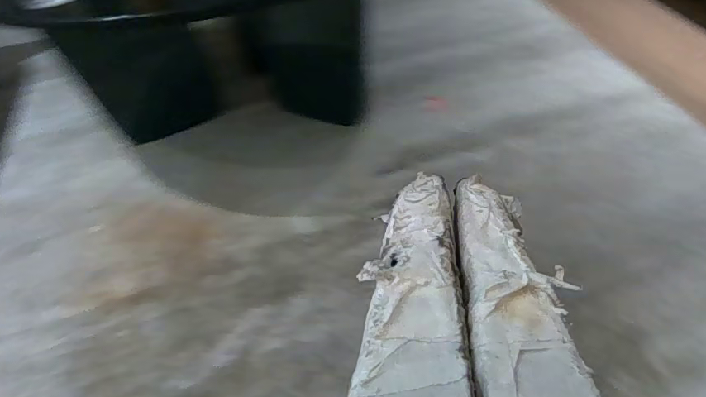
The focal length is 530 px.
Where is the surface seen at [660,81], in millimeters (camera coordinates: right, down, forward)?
(749, -286, 1241)

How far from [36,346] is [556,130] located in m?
1.070

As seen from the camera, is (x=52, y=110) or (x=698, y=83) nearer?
(x=698, y=83)

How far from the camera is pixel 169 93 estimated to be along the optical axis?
4.048 feet

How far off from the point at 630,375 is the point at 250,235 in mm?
692

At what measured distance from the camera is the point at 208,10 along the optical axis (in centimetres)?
78.2

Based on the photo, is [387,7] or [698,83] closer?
[698,83]

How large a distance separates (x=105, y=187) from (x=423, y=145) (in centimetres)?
68.7

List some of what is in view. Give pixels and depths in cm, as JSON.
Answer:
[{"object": "grey carpet", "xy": [220, 291], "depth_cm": 93.7}]

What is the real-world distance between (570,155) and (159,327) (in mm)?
849

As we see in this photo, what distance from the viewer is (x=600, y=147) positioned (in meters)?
1.087

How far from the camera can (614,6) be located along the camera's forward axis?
5.008ft

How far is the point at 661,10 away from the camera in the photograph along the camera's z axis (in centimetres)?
147.8

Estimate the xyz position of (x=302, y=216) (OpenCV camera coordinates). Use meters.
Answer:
(-0.094, 0.036, 1.044)

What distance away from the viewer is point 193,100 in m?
1.279

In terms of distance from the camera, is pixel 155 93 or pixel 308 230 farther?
pixel 155 93

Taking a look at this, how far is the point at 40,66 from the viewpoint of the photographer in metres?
1.639

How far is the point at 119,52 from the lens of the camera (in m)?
1.128
